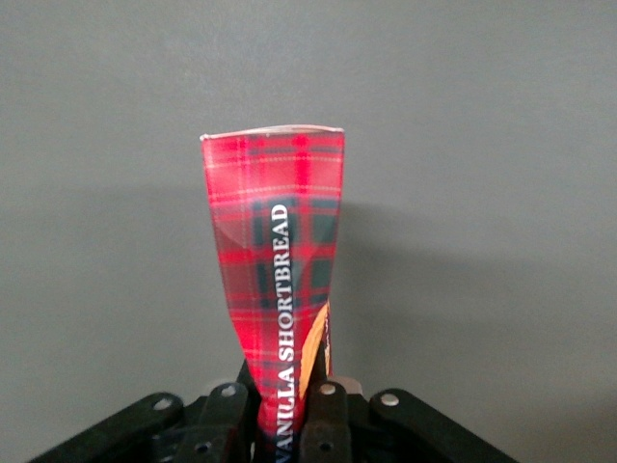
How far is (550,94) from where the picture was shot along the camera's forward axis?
30.5cm

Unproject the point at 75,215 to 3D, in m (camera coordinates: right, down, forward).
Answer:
(-0.204, -0.018, 0.322)

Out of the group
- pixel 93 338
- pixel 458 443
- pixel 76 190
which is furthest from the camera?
pixel 93 338

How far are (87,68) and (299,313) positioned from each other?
304mm

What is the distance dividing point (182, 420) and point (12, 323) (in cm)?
33.3

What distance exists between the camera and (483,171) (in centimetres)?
31.7

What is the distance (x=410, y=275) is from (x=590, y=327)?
0.593 feet

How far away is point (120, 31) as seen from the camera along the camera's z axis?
0.955ft

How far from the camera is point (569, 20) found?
29.4 centimetres

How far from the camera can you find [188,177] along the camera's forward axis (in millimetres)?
317

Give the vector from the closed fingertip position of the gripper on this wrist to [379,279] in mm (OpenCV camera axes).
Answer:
(73, -14, 173)

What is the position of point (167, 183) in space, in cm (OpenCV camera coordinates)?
(-12.2, -4.5, 31.7)

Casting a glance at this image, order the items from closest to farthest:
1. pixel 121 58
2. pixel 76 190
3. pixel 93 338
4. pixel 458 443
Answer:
pixel 458 443
pixel 121 58
pixel 76 190
pixel 93 338

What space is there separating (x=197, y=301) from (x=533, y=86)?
34.0 cm

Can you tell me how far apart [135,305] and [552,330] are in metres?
0.389

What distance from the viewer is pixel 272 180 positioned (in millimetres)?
97

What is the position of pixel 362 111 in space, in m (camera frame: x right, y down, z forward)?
(0.042, -0.102, 0.306)

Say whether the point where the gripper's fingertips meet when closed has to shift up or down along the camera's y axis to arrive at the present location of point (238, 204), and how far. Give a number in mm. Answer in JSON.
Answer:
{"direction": "up", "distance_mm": 61}

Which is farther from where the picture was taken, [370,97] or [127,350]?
[127,350]

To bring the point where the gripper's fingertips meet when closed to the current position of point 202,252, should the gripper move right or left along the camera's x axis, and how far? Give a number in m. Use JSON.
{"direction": "left", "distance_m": 0.084}

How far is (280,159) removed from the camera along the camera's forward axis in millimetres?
97

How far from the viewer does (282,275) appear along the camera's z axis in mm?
101

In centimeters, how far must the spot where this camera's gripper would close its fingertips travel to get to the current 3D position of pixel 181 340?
21.9

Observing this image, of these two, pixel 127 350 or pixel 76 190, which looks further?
pixel 127 350

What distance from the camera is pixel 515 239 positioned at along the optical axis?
330mm

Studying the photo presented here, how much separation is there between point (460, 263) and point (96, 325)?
33.7 cm

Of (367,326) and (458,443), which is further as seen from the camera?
(367,326)
